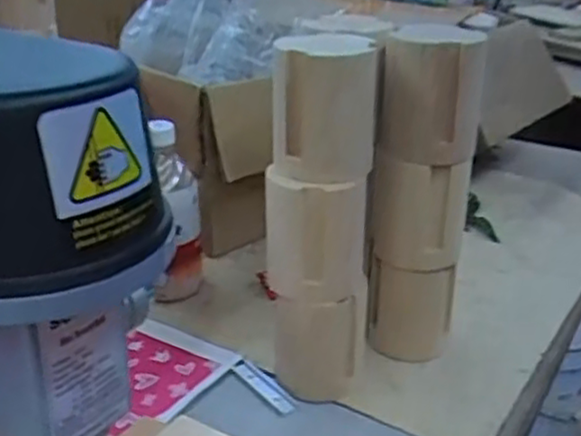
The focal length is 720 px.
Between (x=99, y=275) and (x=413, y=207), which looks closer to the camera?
(x=99, y=275)

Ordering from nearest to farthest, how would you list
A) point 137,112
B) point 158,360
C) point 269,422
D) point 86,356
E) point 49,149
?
1. point 49,149
2. point 137,112
3. point 86,356
4. point 269,422
5. point 158,360

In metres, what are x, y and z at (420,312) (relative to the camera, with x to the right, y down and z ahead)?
(0.123, 0.090, 0.683)

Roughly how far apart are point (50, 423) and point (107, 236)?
8.3 centimetres

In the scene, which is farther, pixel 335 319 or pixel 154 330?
pixel 154 330

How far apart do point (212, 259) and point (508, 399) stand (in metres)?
0.36

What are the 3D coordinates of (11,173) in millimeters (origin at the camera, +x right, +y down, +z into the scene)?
(-82, -13, 212)

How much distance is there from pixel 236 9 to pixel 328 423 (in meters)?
0.54

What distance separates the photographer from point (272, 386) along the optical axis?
2.091ft

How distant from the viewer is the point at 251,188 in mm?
793

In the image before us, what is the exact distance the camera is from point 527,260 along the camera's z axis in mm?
841

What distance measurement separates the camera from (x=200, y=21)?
0.96 m

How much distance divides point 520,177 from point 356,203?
57.1 cm

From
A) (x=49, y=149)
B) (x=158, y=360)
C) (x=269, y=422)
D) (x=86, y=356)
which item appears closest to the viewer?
(x=49, y=149)

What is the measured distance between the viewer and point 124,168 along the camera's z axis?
8.95 inches

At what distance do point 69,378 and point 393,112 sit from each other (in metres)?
0.44

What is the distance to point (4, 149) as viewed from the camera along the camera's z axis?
208mm

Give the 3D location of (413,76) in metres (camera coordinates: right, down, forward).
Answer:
(0.103, -0.119, 0.601)

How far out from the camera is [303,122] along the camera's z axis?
0.54 metres

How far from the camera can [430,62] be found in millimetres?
595

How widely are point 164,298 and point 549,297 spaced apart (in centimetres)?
42.4

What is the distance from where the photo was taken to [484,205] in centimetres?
96.3

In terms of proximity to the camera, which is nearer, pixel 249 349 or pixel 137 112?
pixel 137 112
